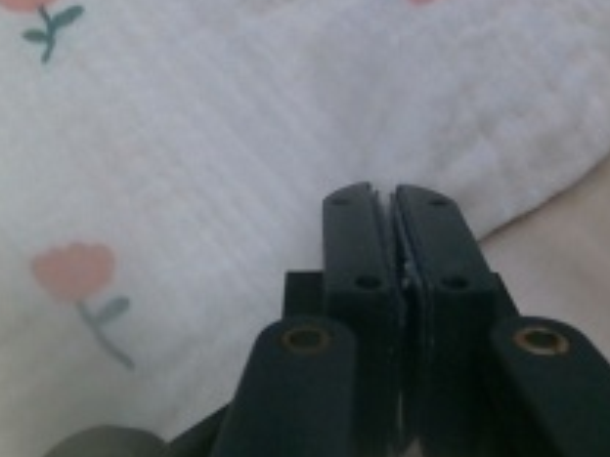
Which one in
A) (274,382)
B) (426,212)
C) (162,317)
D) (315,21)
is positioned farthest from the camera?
(315,21)

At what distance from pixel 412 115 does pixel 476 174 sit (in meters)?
0.018

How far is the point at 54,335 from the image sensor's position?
120mm

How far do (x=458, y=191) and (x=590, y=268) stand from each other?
27mm

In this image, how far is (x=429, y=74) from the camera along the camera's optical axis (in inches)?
5.12

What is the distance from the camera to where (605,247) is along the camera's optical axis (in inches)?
4.48

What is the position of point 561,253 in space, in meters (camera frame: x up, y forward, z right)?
(-0.004, 0.114, 0.047)

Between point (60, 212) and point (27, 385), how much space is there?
1.32 inches

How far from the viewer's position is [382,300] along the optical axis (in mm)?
74

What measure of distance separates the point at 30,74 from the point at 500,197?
0.341 feet

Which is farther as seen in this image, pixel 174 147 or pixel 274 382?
pixel 174 147

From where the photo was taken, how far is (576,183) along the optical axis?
119 millimetres

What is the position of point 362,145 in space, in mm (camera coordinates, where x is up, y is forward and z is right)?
(17, 126, 12)

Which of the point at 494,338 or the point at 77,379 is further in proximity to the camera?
the point at 77,379

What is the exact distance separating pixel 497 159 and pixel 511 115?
10 millimetres

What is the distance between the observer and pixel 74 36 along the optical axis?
144 millimetres

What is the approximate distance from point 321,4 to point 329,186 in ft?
0.154

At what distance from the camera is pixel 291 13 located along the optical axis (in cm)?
13.9

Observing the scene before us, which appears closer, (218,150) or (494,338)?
(494,338)

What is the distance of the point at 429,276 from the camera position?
0.247 ft

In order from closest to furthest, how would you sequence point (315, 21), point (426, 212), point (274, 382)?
point (274, 382) → point (426, 212) → point (315, 21)

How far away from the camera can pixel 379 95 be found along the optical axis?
130 millimetres

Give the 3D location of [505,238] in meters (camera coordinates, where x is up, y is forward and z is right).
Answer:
(-0.002, 0.117, 0.037)
